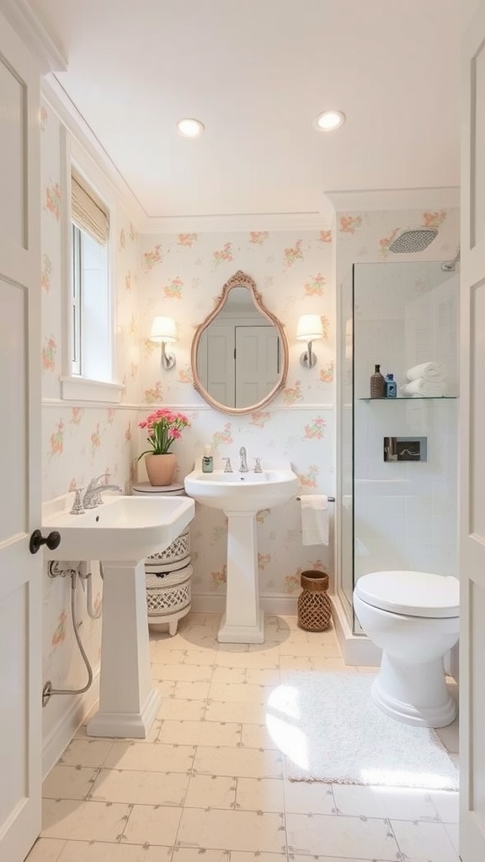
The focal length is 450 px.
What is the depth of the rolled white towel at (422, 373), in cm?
230.5
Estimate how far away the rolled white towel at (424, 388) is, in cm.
231.8
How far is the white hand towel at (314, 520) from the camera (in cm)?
259.2
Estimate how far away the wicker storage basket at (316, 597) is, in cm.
256.6
